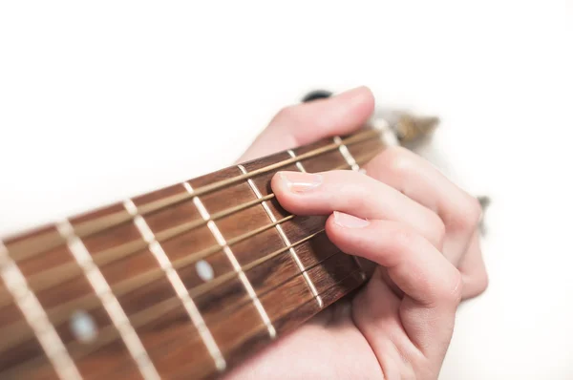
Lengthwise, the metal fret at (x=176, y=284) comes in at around 5 centimeters.
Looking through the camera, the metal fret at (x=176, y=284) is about 14 centimeters away.
